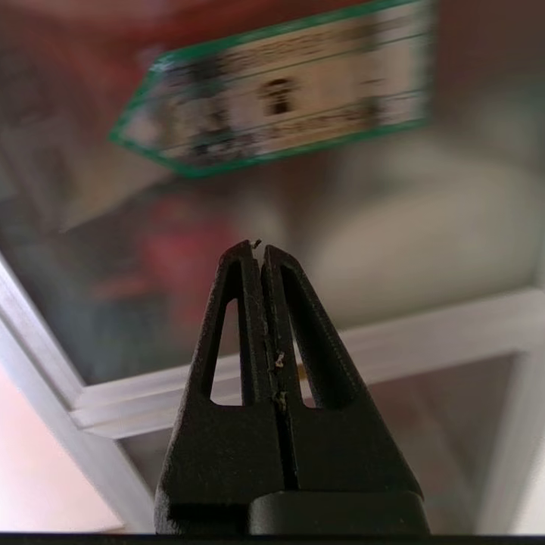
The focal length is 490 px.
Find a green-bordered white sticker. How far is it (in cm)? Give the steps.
Location: (303, 85)
Opposite edges: (112, 131), (429, 55)
Span in pixels = √((429 − 112)² + (131 − 55)²) = 326 px
Physical span ≈ 26.8 cm
Depth = focal length × physical span ÷ span in pixels = 490 × 26.8 ÷ 326 = 40.3 cm
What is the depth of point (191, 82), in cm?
39.4
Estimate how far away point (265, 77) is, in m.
0.395
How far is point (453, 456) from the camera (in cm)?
76.1
